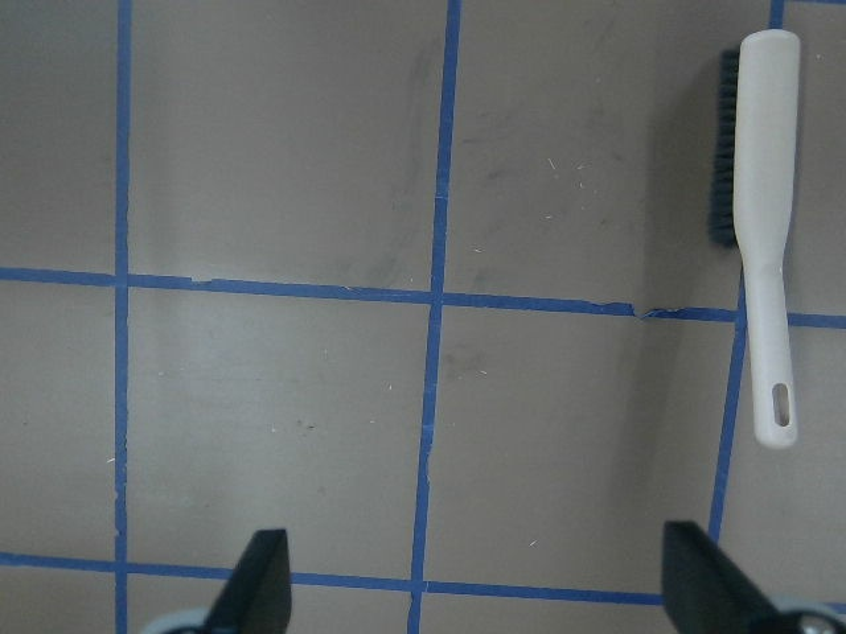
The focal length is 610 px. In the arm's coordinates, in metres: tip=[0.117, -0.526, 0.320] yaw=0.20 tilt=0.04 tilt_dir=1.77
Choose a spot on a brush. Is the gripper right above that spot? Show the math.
Brush: at (759, 75)
Spot straight below the gripper: (444, 368)
Gap right in the image ~ 0.208 m
Gap up in the image ~ 0.199 m
Image right, in the arm's axes = (cos(yaw), sin(yaw)) = (cos(0.20), sin(0.20)) = (0.980, 0.199)
Image up, in the arm's axes = (-sin(yaw), cos(yaw)) = (-0.199, 0.980)
Move = gap right * image right + gap up * image up = 0.208 * (0.980, 0.199) + 0.199 * (-0.199, 0.980) = (0.164, 0.236) m
New position = tip + move = (0.117, -0.526) + (0.164, 0.236) = (0.281, -0.290) m
Distance to move = sqrt(0.164**2 + 0.236**2) = 0.287 m
Lined up (within 0.02 m)? 0.287 >= 0.02, so no
